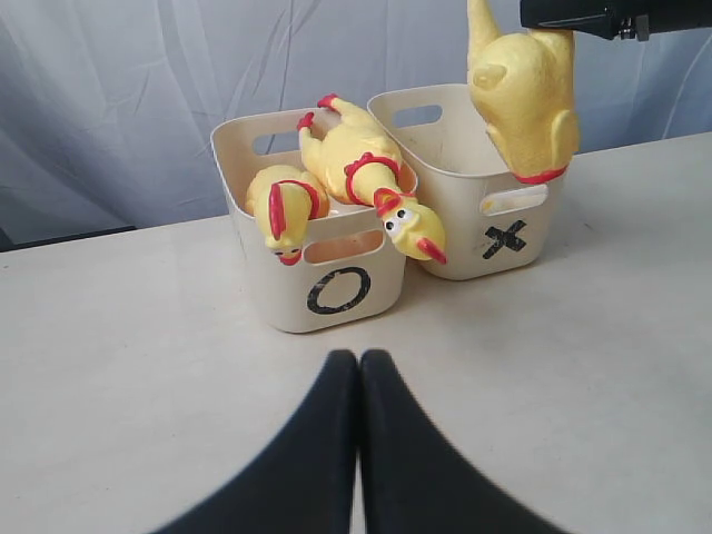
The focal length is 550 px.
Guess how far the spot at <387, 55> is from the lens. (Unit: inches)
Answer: ~33.1 inches
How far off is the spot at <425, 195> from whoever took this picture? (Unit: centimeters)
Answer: ~57.1 centimeters
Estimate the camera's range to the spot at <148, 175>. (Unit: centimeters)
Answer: ~86.3 centimeters
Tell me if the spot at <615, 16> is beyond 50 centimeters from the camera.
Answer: No
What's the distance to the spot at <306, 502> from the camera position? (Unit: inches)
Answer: ~2.5 inches
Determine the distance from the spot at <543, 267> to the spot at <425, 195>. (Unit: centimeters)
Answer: ~18.9 centimeters
